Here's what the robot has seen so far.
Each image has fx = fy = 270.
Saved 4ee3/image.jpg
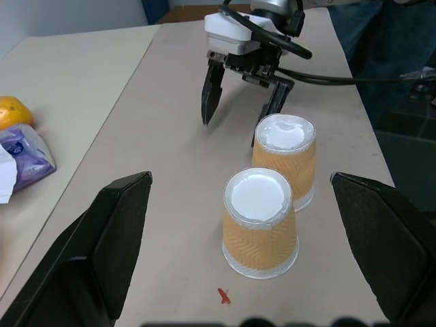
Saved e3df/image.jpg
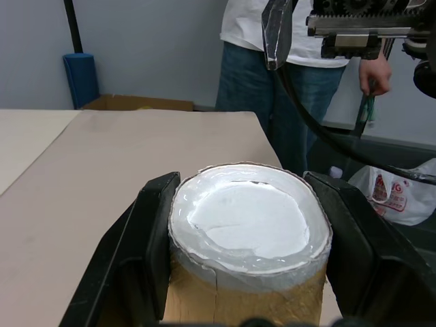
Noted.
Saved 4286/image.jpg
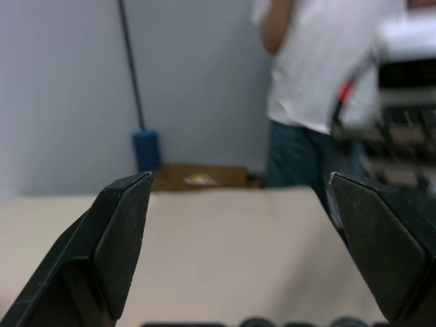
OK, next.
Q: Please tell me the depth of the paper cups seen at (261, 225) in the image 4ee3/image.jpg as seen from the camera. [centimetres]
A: 18.7 centimetres
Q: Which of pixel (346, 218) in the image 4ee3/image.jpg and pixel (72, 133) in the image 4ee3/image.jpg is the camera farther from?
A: pixel (72, 133) in the image 4ee3/image.jpg
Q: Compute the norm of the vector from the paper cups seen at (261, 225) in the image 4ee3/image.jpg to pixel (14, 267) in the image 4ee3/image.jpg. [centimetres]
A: 26.3 centimetres
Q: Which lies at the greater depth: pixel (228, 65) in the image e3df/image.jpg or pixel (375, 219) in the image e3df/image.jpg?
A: pixel (228, 65) in the image e3df/image.jpg
